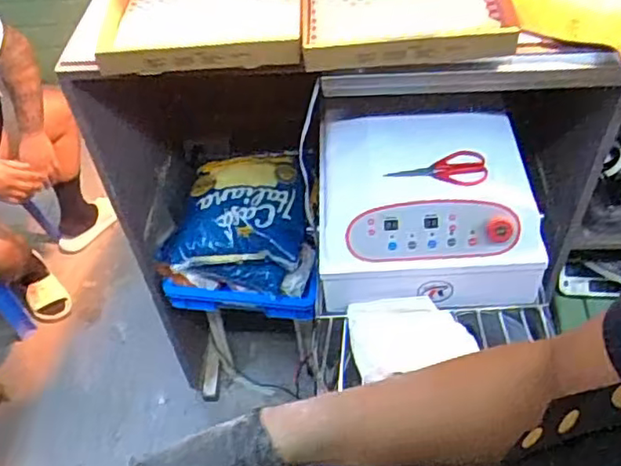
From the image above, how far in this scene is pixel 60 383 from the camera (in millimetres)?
1821

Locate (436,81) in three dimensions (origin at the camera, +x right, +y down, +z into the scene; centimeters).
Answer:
(19.7, -23.6, 97.2)

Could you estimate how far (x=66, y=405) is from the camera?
5.870 feet

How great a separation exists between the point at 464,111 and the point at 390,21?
215 millimetres

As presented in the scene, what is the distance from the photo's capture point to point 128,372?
6.057 feet

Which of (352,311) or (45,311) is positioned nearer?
(352,311)

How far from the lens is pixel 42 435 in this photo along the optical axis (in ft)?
5.73

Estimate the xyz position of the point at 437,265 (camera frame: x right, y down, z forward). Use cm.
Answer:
(20.7, 5.3, 101.4)

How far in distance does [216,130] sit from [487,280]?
2.264 ft

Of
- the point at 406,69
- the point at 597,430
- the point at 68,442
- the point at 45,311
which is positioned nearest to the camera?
the point at 597,430

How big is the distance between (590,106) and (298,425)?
0.80 meters

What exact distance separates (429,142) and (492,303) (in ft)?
0.96

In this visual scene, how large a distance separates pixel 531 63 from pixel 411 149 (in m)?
0.23

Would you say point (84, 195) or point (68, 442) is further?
point (84, 195)

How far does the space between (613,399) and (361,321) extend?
2.446 ft

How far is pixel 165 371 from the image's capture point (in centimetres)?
182.8

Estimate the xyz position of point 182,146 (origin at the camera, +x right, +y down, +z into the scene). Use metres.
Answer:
(-0.301, -0.203, 1.455)

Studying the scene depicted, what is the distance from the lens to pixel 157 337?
1893 mm

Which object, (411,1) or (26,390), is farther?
(26,390)

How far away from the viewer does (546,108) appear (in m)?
1.01

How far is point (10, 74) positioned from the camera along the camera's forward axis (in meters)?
1.67

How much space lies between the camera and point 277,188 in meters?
1.40

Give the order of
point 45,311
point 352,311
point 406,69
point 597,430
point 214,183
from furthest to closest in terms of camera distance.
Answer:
point 45,311 > point 214,183 > point 352,311 > point 406,69 > point 597,430
